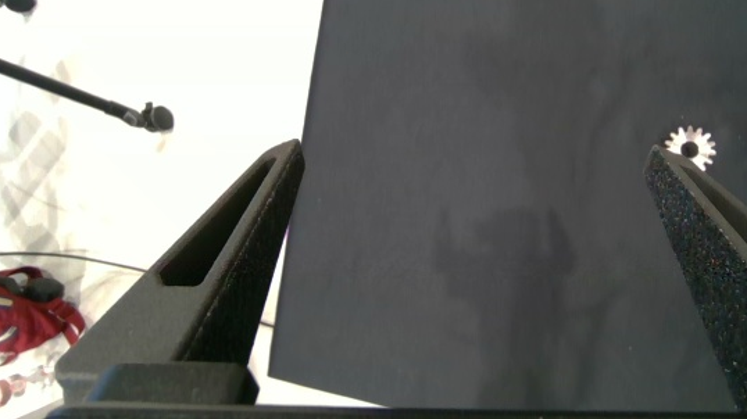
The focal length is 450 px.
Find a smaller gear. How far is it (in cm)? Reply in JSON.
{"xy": [689, 143], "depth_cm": 40.2}
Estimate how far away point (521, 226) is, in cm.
44.4
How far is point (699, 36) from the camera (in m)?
0.422
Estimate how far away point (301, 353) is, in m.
0.476
